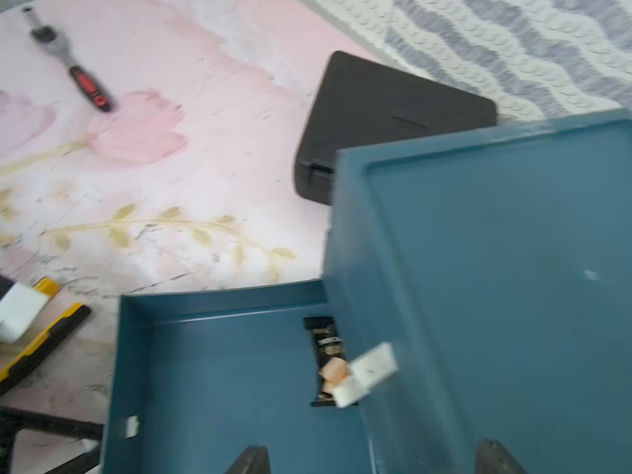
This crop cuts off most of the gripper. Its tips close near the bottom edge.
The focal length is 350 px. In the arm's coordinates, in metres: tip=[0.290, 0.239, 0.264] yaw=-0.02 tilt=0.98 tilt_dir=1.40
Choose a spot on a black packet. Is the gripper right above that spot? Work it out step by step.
Black packet: at (327, 344)
Going straight down, the gripper lands at: (308, 466)
Offset right in the image ≈ 0.007 m
Offset up in the image ≈ 0.096 m
Image right, in the arm's axes = (cos(yaw), sin(yaw)) = (cos(-0.02), sin(-0.02)) = (1.000, -0.020)
Image up, in the arm's axes = (-sin(yaw), cos(yaw)) = (0.020, 1.000)
Move = offset right × image right + offset up × image up = 0.007 × (1.000, -0.020) + 0.096 × (0.020, 1.000) = (0.009, 0.096) m
New position = tip + move = (0.290, 0.239) + (0.009, 0.096) = (0.299, 0.335) m
Length of the move = √(0.009² + 0.096²) = 0.096 m
Lined up (within 0.02 m)? 0.096 ≥ 0.02, so no
